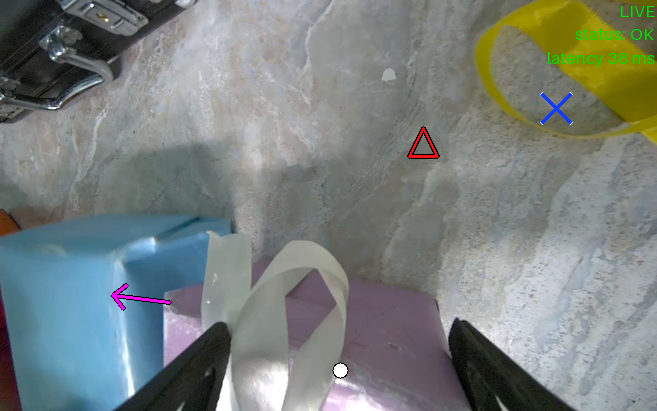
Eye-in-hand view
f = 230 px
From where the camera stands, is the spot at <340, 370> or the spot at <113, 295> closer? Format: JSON {"estimate": "spot at <340, 370>"}
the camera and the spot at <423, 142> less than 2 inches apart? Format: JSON {"estimate": false}
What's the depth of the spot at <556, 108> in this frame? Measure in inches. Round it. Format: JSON {"estimate_in": 5}
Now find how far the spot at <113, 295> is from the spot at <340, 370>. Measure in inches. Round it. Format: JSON {"estimate_in": 5}
